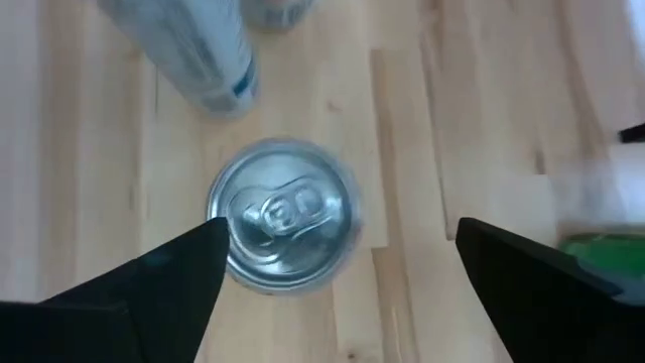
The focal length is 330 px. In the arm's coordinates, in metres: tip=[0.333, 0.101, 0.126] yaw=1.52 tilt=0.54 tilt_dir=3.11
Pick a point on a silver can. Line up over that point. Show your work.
Silver can: at (283, 195)
Going straight down, the gripper lands at: (349, 233)
Gap right in the image ≈ -0.024 m
Gap up in the image ≈ 0.014 m
Image right, in the arm's axes = (cos(yaw), sin(yaw)) = (cos(1.52), sin(1.52)) = (0.051, 0.999)
Image up, in the arm's axes = (-sin(yaw), cos(yaw)) = (-0.999, 0.051)
Move = gap right × image right + gap up × image up = -0.024 × (0.051, 0.999) + 0.014 × (-0.999, 0.051) = (-0.015, -0.023) m
Goal = tip + move = (0.333, 0.101) + (-0.015, -0.023) = (0.318, 0.078) m
Distance to move = √((-0.015)² + (-0.023)²) = 0.027 m
Lined up already (within 0.02 m)? 0.027 ≥ 0.02, so no
